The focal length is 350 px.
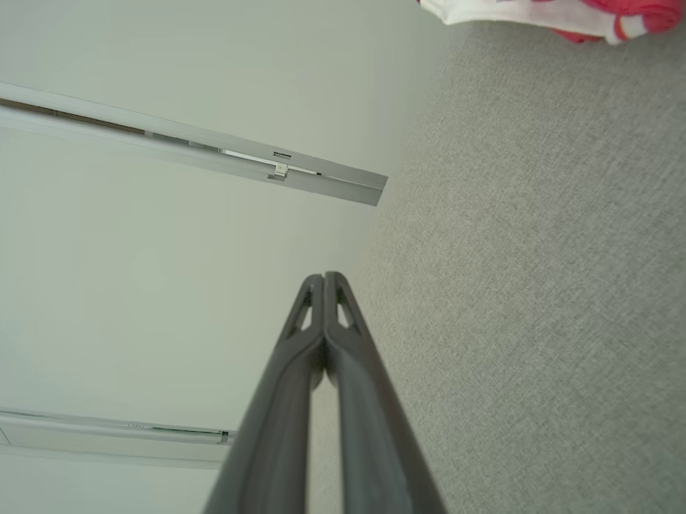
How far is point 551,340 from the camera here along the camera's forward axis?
0.176m

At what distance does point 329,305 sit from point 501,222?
16.8 centimetres

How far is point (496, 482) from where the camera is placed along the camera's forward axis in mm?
191

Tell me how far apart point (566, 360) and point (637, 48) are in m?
0.143

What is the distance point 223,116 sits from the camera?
2.122 feet

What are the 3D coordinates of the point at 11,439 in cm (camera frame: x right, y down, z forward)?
(-112.3, 62.3, 106.5)

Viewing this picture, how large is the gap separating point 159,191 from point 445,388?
0.700m

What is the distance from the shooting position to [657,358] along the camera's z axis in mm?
135

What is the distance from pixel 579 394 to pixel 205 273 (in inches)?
32.27

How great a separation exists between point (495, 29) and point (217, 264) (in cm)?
73.4

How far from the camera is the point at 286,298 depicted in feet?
2.979

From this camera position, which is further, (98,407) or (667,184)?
(98,407)

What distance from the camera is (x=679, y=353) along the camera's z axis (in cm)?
12.9

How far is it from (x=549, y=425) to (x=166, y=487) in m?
1.374

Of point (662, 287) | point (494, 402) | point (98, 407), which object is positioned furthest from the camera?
point (98, 407)

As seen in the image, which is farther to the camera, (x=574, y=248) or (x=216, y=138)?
(x=216, y=138)

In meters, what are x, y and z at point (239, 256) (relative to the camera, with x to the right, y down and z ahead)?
(-0.248, 0.000, 0.835)

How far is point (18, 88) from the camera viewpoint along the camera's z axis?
0.574 m

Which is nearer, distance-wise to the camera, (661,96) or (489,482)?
(661,96)

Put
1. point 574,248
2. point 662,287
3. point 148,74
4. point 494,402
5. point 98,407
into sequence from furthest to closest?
1. point 98,407
2. point 148,74
3. point 494,402
4. point 574,248
5. point 662,287

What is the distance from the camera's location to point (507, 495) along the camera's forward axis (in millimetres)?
184

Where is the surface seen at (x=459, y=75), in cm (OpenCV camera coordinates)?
(10.0, -15.7, 31.2)

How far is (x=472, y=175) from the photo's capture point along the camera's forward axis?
10.18 inches
